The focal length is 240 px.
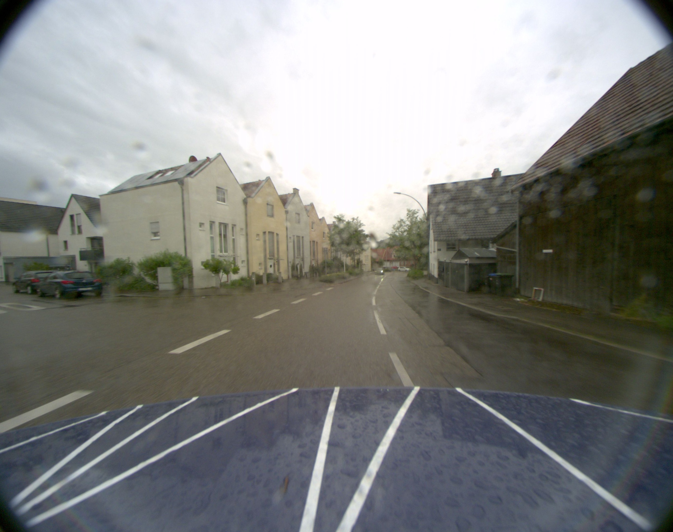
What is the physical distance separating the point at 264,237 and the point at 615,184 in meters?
21.5

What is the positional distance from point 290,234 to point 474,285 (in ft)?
62.4

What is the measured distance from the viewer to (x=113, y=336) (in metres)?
6.18

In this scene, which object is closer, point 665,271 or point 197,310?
point 665,271

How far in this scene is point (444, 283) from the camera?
57.0 ft

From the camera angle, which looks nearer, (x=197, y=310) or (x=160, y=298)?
(x=197, y=310)

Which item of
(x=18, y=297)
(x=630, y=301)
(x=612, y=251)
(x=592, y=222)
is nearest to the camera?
(x=630, y=301)

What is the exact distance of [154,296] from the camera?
1315 centimetres

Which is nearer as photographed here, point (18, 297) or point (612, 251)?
point (612, 251)

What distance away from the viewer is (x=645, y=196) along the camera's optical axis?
6019mm

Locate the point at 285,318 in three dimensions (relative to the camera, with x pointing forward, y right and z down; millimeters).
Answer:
(7964, -1772, 1672)

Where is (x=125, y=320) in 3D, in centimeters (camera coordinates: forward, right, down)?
(811, -731, 178)

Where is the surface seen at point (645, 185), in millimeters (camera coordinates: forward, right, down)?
(5990, 7797, -2096)

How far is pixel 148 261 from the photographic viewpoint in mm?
14953

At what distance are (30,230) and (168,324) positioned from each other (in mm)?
37917

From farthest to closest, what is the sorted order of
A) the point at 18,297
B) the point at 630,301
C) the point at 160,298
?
1. the point at 18,297
2. the point at 160,298
3. the point at 630,301

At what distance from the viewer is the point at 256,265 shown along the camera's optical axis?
21045 mm

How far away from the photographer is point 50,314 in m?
9.27

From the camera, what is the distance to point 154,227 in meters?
17.2

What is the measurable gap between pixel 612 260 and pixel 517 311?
9.54 feet

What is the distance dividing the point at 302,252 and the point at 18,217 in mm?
34018

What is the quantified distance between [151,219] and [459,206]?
958 inches

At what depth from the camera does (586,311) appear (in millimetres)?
7544
